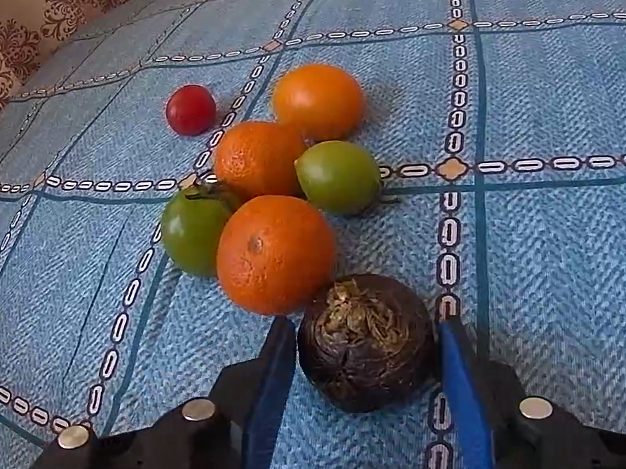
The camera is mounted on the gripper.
For someone standing across from the camera and looking straight back at it, is the lime-green fruit at column 338, row 177 to the right or left of the green tomato at column 191, row 228? Answer in JSON.
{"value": "left"}
If depth keying removed only the more distant of the green tomato at column 191, row 228 and the red tomato at column 190, row 109, would the red tomato at column 190, row 109 stay in the picture? Answer in JSON.
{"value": "no"}
If a torch held at the camera lights two identical objects, which ends up lit more weakly, the red tomato at column 190, row 109 or the green tomato at column 191, row 228? Answer in JSON.
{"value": "the red tomato"}
Viewing this photo on a small screen that starts at the top and scrolls down, which of the red tomato at column 190, row 109 or the green tomato at column 191, row 228 comes into view last? Answer in JSON.
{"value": "the green tomato"}
If this image were rotated a full 360 degrees, on which side of the lime-green fruit at column 338, row 177 would the red tomato at column 190, row 109 be, left or right? Answer in JSON.
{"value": "left"}
To set a cup down as far from the green tomato at column 191, row 228 as possible, which side of the image should it go on, left or right? Answer in JSON.
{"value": "right"}
